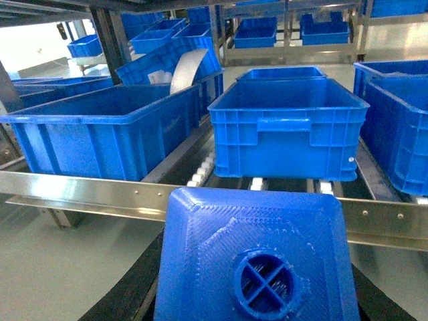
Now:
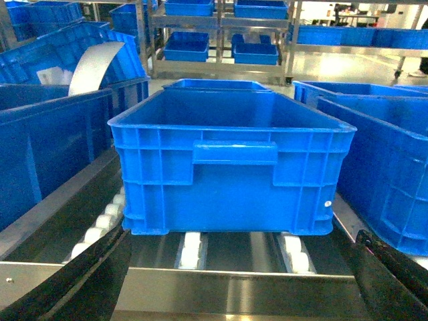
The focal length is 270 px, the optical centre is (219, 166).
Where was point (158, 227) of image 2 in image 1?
[235, 173]
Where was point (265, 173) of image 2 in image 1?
[304, 137]
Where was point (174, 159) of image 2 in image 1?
[246, 129]
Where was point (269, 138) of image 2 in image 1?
[306, 114]
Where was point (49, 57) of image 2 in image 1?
[156, 64]
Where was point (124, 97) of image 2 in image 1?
[206, 88]
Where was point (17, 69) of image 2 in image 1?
[135, 74]
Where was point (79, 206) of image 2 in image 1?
[185, 163]
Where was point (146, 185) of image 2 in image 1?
[229, 145]
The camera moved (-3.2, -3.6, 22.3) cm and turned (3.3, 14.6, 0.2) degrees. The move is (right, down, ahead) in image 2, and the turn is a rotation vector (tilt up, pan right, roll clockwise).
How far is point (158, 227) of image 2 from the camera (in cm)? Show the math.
Match in image 1: (235, 173)
Lens distortion: small
Without the rotation = (235, 173) rotated by (-3.3, -14.6, -0.2) degrees = (165, 189)
Parallax in y = 189 - 227 = -38 px
Pixels from centre = 189 - 166 = 23 px
Depth = (focal length × move down - pixels from centre × move ahead) / parallax = (270 × (-3.6) - 23 × 22.3) / (-38) = (-972 - 512.9) / (-38) = -1484.9 / (-38) = 39.1 cm
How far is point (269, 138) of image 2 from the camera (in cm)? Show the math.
Match in image 1: (306, 114)
Lens distortion: small
Without the rotation = (306, 114) rotated by (-3.3, -14.6, -0.2) degrees = (234, 132)
Parallax in x = 234 - 269 = -35 px
Pixels from centre = 234 - 219 = 15 px
Depth = (focal length × move right - pixels from centre × move ahead) / parallax = (270 × (-3.2) - 15 × 22.3) / (-35) = (-864 - 334.5) / (-35) = -1198.5 / (-35) = 34.2 cm
